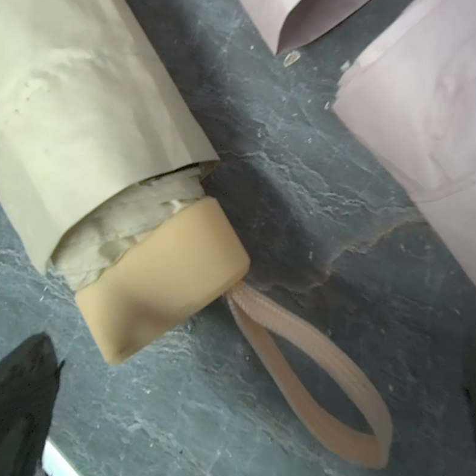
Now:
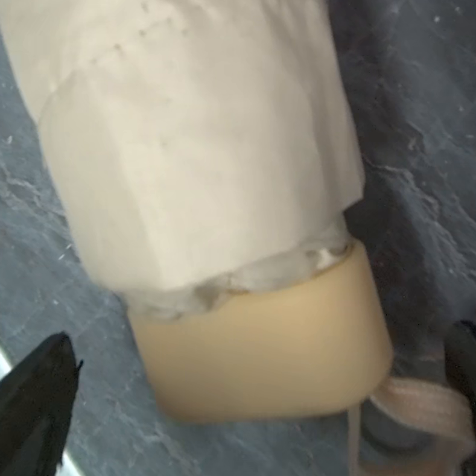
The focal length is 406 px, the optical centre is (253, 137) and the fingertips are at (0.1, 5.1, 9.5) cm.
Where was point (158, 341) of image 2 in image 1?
[88, 299]
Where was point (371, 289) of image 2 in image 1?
[220, 218]
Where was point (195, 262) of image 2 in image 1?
[72, 212]
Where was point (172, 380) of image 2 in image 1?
[100, 321]
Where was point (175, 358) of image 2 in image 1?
[102, 309]
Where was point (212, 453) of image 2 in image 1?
[181, 423]
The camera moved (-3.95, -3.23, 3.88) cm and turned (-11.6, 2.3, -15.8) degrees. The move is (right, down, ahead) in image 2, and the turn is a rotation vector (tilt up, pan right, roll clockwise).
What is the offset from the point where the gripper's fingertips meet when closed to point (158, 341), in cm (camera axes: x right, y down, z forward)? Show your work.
In image 1: (88, 299)
Lens distortion: small
With the camera's turn undone = (88, 299) rotated by (11.6, -2.3, 15.8) degrees = (51, 162)
Parallax in y = 162 − 341 = -179 px
Pixels from centre = 162 − 137 = 25 px
Depth = (focal length × move down − pixels from centre × move ahead) / parallax = (406 × (-3.23) − 25 × 3.88) / (-179) = (-1311.38 − 97) / (-179) = -1408.38 / (-179) = 7.9 cm
Right of the camera ≈ -1.9 cm
Down from the camera ≈ 3.7 cm
From the fingertips = (right, down, depth) − fingertips = (-1.9, 3.7, 7.9) − (0.1, 5.1, 9.5) = (-2.0, -1.4, -1.6) cm
Between the fingers? no
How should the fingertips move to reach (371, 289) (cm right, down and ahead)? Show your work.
In image 1: (220, 218)
Lens distortion: small
With the camera's turn undone = (220, 218) rotated by (11.6, -2.3, 15.8) degrees = (195, 122)
Parallax in x = 195 − 371 = -176 px
Pixels from centre = 195 − 253 = -58 px
Depth = (focal length × move right − pixels from centre × move ahead) / parallax = (406 × (-3.95) − (-58) × 3.88) / (-176) = (-1603.7 − (-225.04)) / (-176) = -1378.66 / (-176) = 7.8 cm
Right of the camera ≈ 2.3 cm
Down from the camera ≈ 2.7 cm
From the fingertips = (right, down, depth) − fingertips = (2.3, 2.7, 7.8) − (0.1, 5.1, 9.5) = (2.2, -2.4, -1.7) cm
Between the fingers? no
